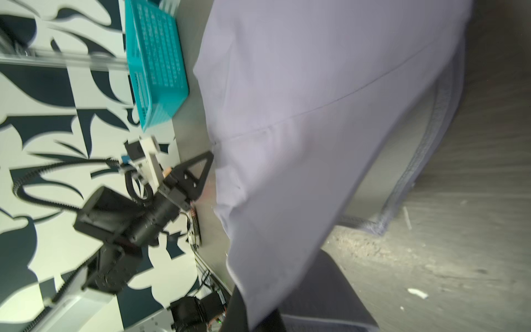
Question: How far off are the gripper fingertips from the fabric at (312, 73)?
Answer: approximately 16.4cm

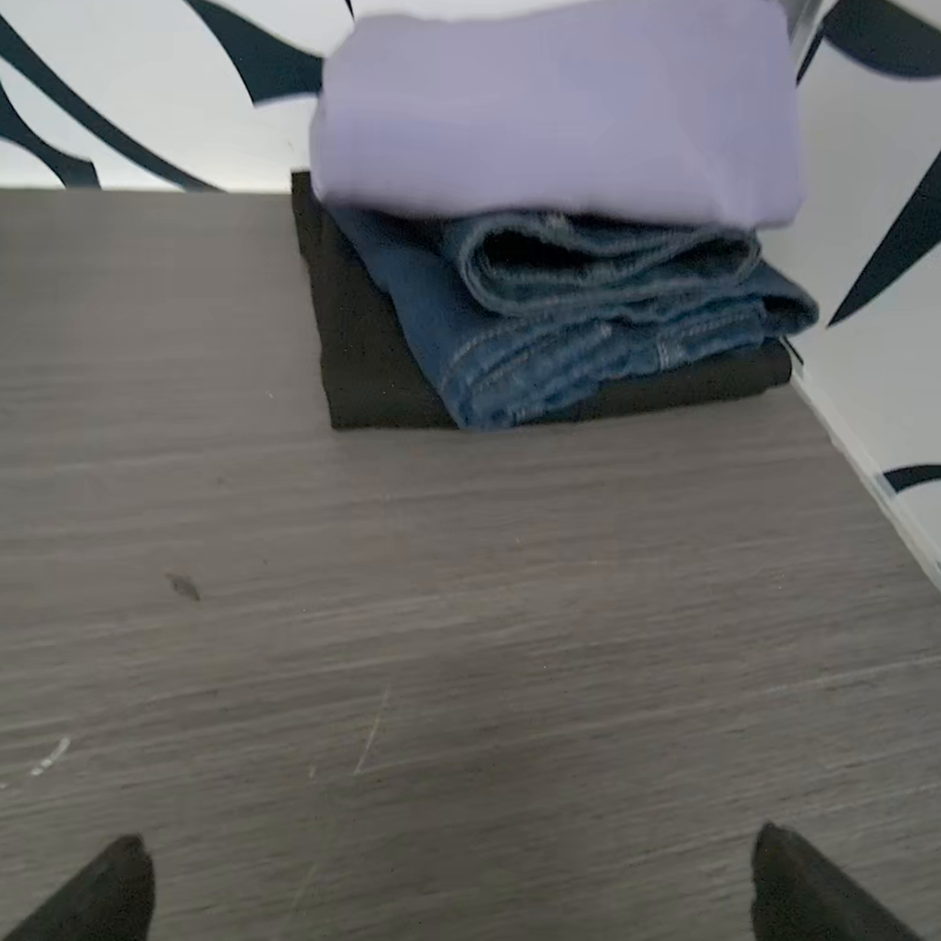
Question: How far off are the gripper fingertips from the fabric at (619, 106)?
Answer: approximately 26.2cm

